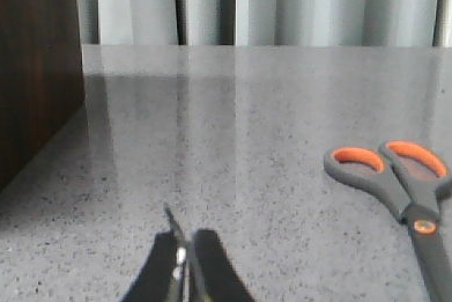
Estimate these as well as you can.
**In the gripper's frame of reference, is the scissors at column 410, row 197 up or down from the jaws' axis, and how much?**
You'd move 0.094 m down.

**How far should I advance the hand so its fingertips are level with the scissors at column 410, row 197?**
0.201 m or so.

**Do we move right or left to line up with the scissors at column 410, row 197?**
That's right.

